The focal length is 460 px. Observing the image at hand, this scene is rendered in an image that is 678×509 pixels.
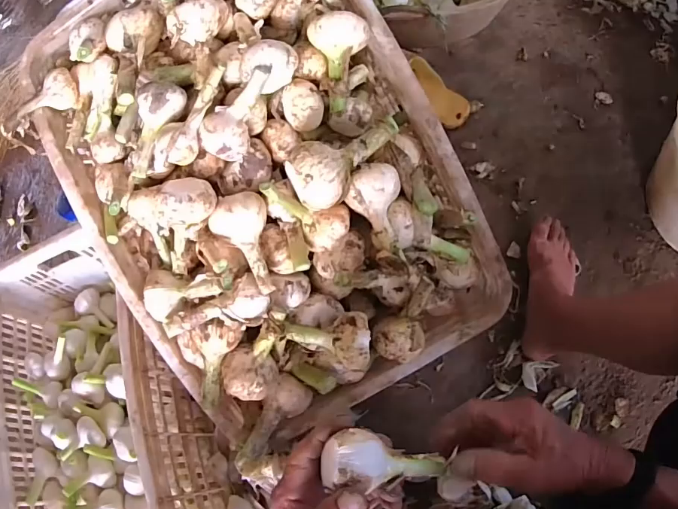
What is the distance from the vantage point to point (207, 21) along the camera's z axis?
375 mm

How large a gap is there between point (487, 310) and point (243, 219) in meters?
0.275

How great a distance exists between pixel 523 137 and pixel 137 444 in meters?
0.807

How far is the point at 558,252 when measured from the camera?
67.7 centimetres

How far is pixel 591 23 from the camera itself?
0.864 m

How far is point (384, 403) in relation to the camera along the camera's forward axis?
27.30 inches

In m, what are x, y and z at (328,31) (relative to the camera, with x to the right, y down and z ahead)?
(-0.012, -0.205, 0.390)

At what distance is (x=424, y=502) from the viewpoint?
2.008 feet

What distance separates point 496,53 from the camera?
884 millimetres

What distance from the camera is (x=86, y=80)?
1.340ft

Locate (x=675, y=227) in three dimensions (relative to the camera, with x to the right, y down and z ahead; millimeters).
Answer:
(567, -46, 629)

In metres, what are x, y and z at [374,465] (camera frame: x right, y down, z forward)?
(0.022, 0.139, 0.282)

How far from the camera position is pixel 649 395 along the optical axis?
597 millimetres

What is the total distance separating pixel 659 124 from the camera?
2.504 ft
